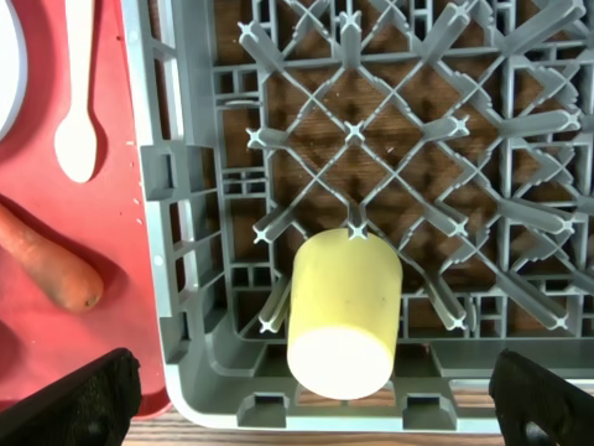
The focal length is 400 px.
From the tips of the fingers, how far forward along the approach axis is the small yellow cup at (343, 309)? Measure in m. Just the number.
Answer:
0.100
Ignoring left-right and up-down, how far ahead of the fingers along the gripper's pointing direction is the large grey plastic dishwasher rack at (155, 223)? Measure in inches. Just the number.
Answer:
4.8
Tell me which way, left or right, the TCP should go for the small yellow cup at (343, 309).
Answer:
right
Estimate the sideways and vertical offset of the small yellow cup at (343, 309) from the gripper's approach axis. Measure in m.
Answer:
right 0.015 and down 0.057
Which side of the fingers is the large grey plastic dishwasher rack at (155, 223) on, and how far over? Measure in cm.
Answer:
left 8.6
